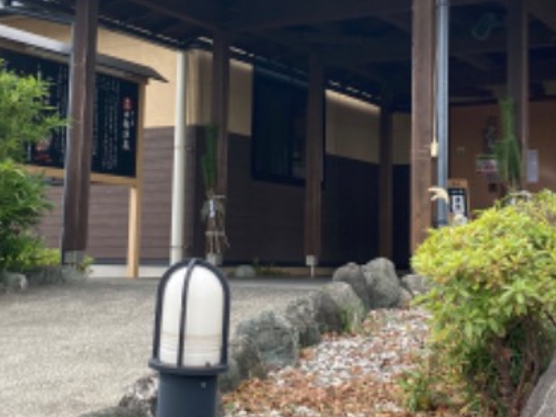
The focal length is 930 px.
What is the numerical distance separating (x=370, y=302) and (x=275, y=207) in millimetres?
7242

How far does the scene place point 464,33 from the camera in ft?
39.6

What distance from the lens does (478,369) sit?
434 centimetres

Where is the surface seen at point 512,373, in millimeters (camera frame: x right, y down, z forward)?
(1048, 734, 4240)

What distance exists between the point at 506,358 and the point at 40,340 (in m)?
3.18

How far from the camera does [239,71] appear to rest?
1339 centimetres

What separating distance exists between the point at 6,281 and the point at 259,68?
6.55 m

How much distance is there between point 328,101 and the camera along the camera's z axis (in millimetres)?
15265

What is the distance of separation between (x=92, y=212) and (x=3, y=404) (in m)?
8.91

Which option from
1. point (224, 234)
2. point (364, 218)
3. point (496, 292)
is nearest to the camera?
point (496, 292)

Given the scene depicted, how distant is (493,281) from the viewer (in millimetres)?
3960

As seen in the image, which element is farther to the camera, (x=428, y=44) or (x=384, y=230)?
(x=384, y=230)

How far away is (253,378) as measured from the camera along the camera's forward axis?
489 centimetres

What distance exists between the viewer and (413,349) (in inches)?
215

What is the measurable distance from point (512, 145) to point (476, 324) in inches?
228

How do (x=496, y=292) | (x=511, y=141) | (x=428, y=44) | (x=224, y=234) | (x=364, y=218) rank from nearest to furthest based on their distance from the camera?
1. (x=496, y=292)
2. (x=428, y=44)
3. (x=511, y=141)
4. (x=224, y=234)
5. (x=364, y=218)

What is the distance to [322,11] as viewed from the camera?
425 inches

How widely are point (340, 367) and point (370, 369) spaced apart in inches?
6.5

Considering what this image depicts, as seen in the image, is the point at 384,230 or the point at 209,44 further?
the point at 384,230

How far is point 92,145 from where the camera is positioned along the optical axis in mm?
9929

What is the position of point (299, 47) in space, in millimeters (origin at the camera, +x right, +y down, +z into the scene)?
(300, -2208, 12653)

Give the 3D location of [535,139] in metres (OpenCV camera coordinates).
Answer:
(4.14, -1.11, 15.03)
